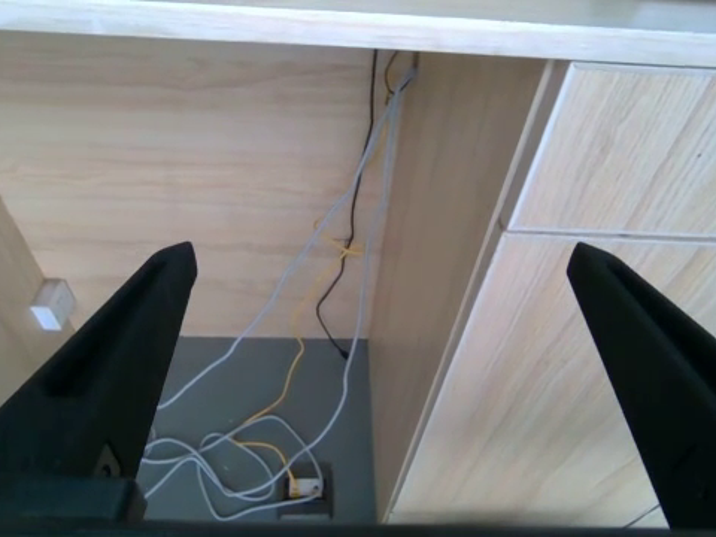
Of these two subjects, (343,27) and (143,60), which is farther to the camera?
(143,60)

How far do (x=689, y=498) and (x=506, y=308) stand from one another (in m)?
0.343

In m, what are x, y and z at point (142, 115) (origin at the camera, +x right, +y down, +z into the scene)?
(-0.359, -0.254, 0.847)

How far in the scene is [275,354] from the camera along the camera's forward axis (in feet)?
4.027

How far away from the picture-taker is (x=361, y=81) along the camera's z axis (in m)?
0.806

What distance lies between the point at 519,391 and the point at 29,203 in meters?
0.949

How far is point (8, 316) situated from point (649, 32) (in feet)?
3.657

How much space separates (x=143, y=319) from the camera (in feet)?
0.339

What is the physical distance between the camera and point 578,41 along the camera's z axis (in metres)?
0.265

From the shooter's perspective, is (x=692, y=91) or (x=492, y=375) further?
(x=492, y=375)

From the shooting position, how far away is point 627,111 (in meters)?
0.296

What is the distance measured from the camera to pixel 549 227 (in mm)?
359

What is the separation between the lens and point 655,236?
14.49 inches

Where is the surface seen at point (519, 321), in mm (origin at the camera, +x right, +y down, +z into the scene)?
(138, 46, 436)

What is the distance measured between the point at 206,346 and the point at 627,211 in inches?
42.36

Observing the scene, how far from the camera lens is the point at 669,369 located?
93mm

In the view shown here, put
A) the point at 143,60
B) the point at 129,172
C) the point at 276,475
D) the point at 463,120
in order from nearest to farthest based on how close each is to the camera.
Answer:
the point at 463,120 → the point at 143,60 → the point at 129,172 → the point at 276,475

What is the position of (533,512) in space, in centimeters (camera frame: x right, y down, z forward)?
(27.0, 37.6, 78.1)

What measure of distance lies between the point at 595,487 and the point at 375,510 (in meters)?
0.464

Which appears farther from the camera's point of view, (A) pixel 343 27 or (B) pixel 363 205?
(B) pixel 363 205

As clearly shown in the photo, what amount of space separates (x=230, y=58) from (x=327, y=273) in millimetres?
485

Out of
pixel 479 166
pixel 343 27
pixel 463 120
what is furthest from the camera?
pixel 463 120

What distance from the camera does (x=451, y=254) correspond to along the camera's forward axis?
1.587 ft
